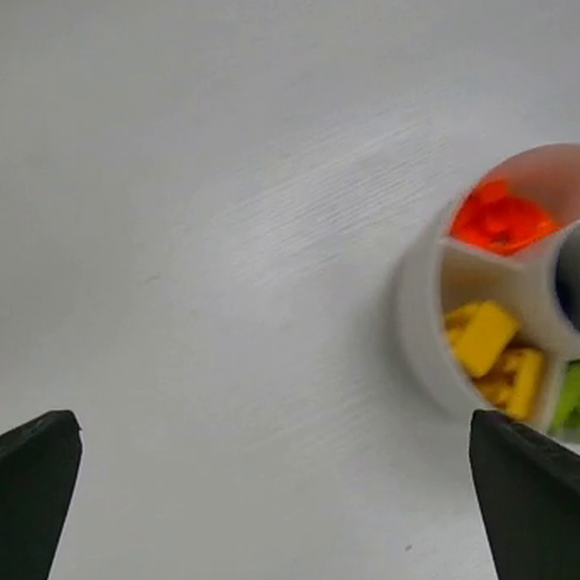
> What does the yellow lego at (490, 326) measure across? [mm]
32 millimetres
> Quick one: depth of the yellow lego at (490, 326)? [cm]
30.9 centimetres
